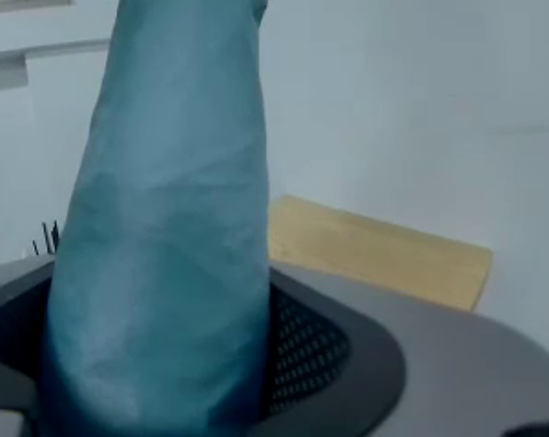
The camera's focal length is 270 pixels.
The spot at (290, 259) from the spot at (374, 35), distance, in centimetres? Answer: Approx. 52.4 cm.
What is the depth value of the spot at (66, 57), in centimetres? Answer: Approx. 86.4 cm.
Depth comparison between the spot at (374, 35) and the spot at (95, 82): which is farther? Answer: The spot at (95, 82).
Depth reading at the spot at (290, 259), in centimetres? Answer: Approx. 63.2 cm.
How far away from the viewer does the spot at (310, 193) sit, in centimetres? Answer: Approx. 90.8 cm.
Can you tell if the spot at (387, 224) is more than 40 cm away from the camera? Answer: Yes.
